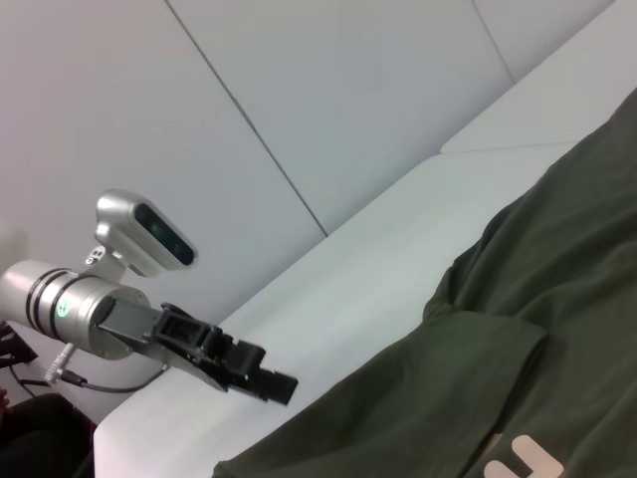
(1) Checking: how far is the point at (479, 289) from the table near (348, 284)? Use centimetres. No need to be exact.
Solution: 21
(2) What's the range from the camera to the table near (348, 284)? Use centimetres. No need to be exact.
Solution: 66
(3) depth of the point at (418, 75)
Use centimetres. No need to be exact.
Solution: 90
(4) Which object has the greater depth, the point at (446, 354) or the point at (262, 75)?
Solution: point at (262, 75)
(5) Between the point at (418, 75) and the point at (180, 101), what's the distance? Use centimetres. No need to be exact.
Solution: 35
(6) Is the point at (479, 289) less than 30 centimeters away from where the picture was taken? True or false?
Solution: False
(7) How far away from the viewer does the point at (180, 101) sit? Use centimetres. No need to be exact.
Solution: 78
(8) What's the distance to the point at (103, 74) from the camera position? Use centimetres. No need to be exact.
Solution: 74
